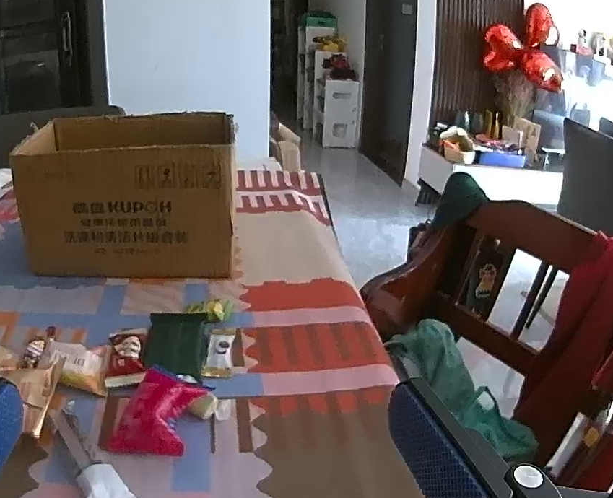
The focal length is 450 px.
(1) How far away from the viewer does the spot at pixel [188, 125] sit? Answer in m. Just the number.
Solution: 0.52
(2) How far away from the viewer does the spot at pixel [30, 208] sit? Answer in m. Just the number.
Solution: 0.39
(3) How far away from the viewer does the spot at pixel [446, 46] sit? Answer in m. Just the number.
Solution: 2.35
